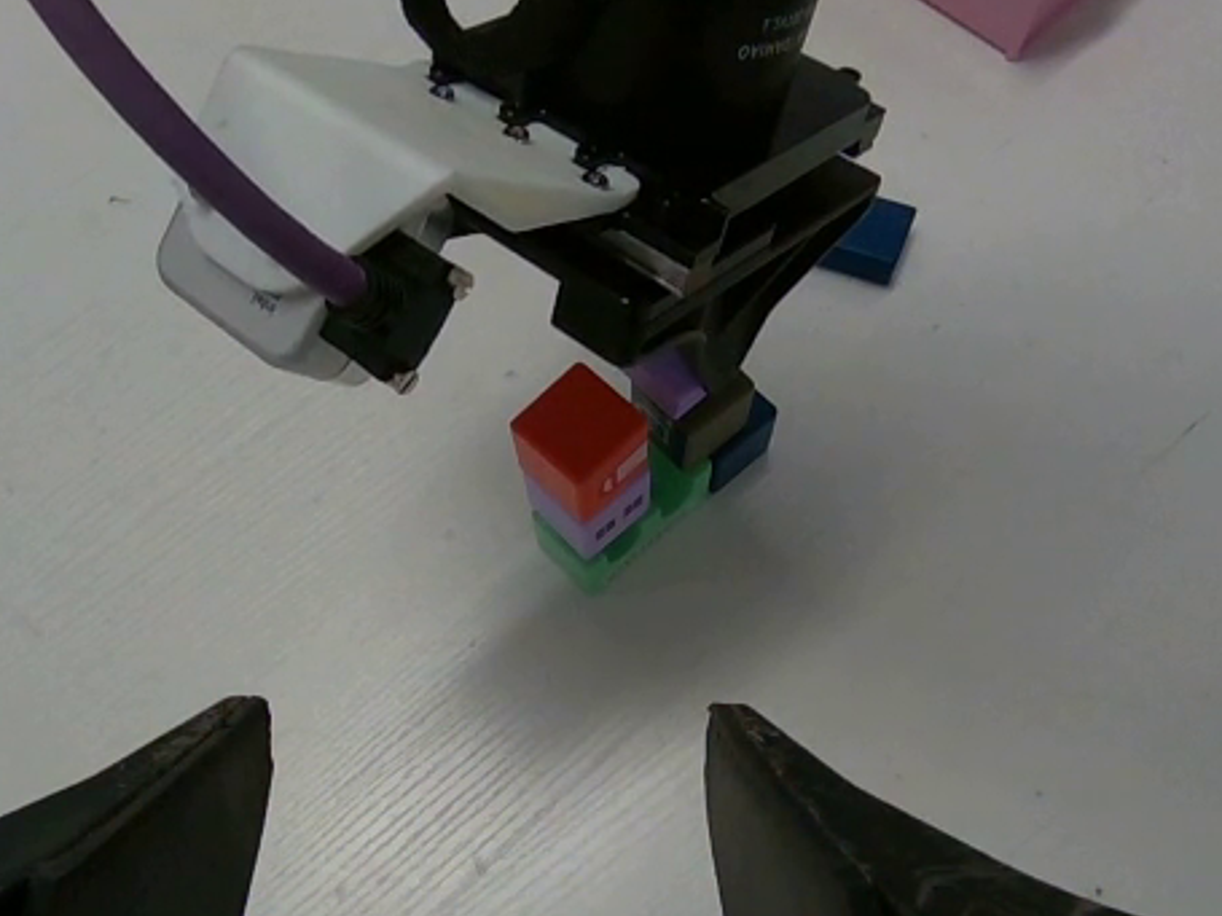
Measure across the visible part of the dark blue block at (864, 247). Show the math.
Real span ≈ 3.1 cm
Edge pixels: (854, 278), (881, 199)
Span in pixels = √((881 − 854)² + (278 − 199)²) = 83 px
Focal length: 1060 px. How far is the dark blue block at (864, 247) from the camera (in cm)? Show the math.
Depth = focal length × real span ÷ span in pixels = 1060 × 3.1 ÷ 83 = 39.6 cm
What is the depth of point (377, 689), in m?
0.38
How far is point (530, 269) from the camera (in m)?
0.43
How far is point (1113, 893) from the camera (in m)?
0.34
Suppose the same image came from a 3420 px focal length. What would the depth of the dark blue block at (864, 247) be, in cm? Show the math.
Depth = focal length × real span ÷ span in pixels = 3420 × 3.1 ÷ 83 = 127.7 cm
